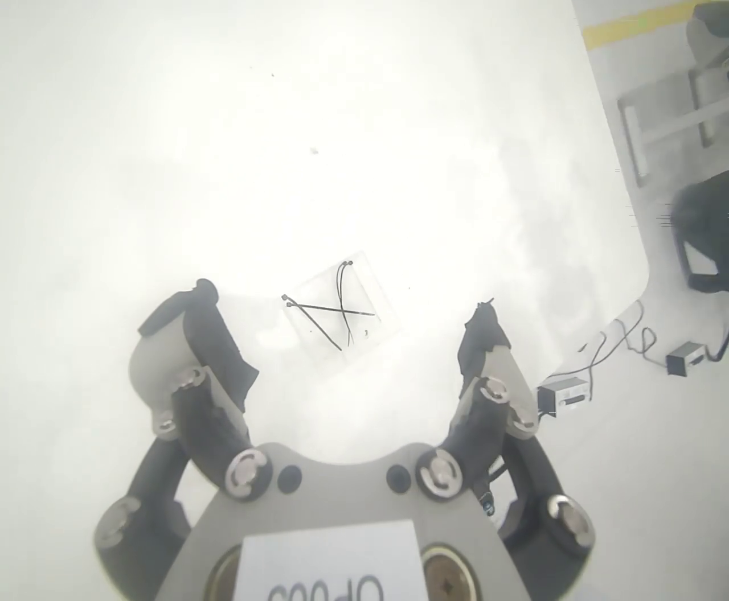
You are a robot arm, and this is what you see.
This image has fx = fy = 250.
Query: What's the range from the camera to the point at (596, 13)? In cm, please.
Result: 131.2 cm.
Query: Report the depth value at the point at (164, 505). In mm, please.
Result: 69 mm.
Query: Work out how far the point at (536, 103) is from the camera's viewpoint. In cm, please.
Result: 36.1 cm.
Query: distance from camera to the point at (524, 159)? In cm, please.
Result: 35.9 cm.
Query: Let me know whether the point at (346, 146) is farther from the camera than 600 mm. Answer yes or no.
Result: No.
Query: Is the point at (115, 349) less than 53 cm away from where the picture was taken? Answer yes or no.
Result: Yes.
